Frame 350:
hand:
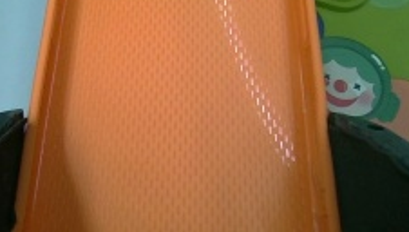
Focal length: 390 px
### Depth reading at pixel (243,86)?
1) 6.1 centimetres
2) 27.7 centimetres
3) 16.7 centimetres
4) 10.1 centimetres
4) 10.1 centimetres

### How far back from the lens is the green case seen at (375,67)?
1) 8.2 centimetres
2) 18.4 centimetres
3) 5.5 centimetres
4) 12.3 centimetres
2) 18.4 centimetres

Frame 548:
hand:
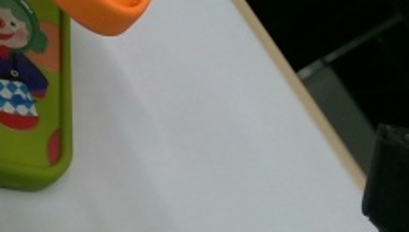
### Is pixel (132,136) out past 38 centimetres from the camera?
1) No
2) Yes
1) No

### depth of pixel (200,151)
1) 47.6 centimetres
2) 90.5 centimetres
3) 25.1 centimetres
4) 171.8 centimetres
3) 25.1 centimetres

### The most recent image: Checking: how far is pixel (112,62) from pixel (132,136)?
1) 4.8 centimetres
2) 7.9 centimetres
1) 4.8 centimetres

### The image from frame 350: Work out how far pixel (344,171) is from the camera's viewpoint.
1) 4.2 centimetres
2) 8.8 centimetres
2) 8.8 centimetres

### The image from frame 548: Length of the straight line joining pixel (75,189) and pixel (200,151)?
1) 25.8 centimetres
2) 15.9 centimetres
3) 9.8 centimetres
3) 9.8 centimetres

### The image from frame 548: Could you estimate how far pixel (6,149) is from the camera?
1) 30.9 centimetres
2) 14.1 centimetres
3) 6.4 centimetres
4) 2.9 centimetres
2) 14.1 centimetres

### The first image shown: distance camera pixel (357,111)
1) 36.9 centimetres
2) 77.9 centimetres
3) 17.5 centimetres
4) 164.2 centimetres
3) 17.5 centimetres

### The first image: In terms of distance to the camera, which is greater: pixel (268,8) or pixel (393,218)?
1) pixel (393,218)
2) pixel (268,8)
2) pixel (268,8)

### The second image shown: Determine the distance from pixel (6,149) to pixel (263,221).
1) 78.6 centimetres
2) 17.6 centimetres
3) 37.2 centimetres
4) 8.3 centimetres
2) 17.6 centimetres

